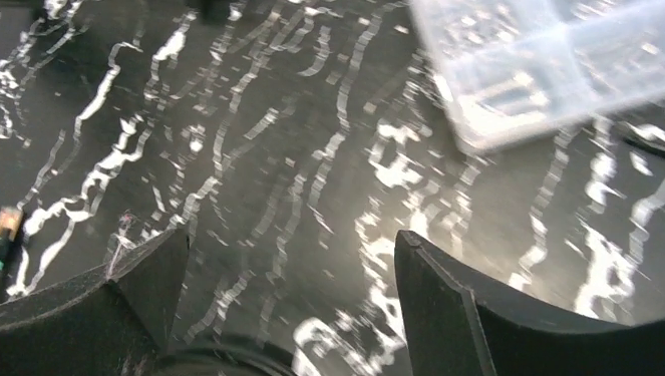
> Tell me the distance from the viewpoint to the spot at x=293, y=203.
About 27.9 cm.
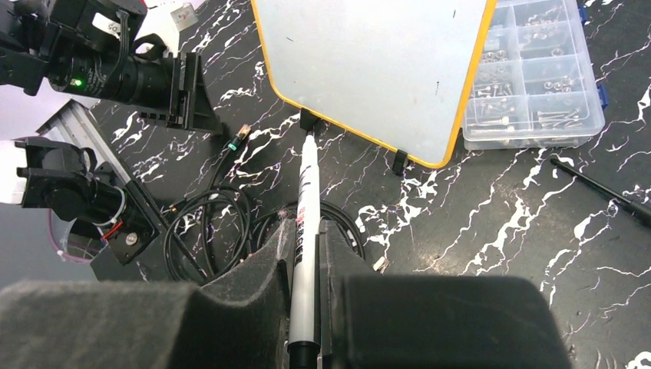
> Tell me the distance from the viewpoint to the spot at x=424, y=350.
About 3.0 cm.
